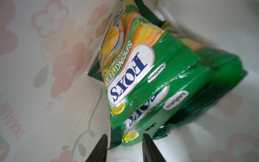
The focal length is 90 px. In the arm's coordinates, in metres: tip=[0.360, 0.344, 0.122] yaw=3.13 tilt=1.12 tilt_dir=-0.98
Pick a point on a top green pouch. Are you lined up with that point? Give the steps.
Top green pouch: pixel (133, 63)
Where the gripper would land if lowered straight down: (139, 136)
Gap right in the image ≈ 0.017 m (as if seen from straight overhead; perspective puts the point's pixel left of the landing spot)
Gap up in the image ≈ 0.077 m
Image right, in the arm's axes = (cos(yaw), sin(yaw)) = (cos(3.13), sin(3.13)) = (-1.000, 0.012)
Image up, in the arm's axes = (-sin(yaw), cos(yaw)) = (-0.012, -1.000)
Move = gap right · image right + gap up · image up = 0.017 · (-1.000, 0.012) + 0.077 · (-0.012, -1.000) = (-0.018, -0.077) m
Target = tip + move = (0.360, 0.344) + (-0.018, -0.077) = (0.342, 0.267) m
Length of the move = √((-0.018)² + (-0.077)²) = 0.079 m
Lined up (within 0.02 m)? 0.079 ≥ 0.02, so no
